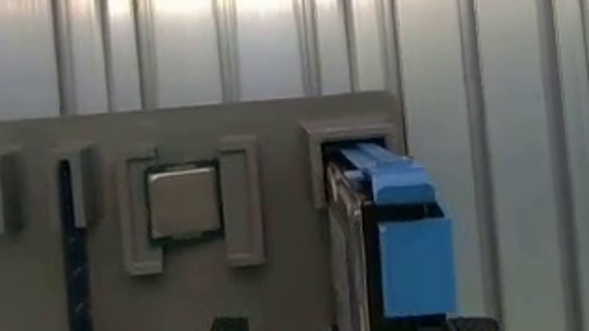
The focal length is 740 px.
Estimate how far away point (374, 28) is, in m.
0.367
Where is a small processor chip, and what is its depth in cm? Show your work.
Location: (184, 201)
Endpoints: (181, 166), (187, 239)
Span in pixels = √((187 − 181)² + (239 − 166)²) = 73 px
True span ≈ 3.4 cm
Depth = focal length × true span / span in pixels = 740 × 3.4 / 73 = 34.5 cm
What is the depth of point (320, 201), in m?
0.342
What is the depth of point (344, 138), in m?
0.325
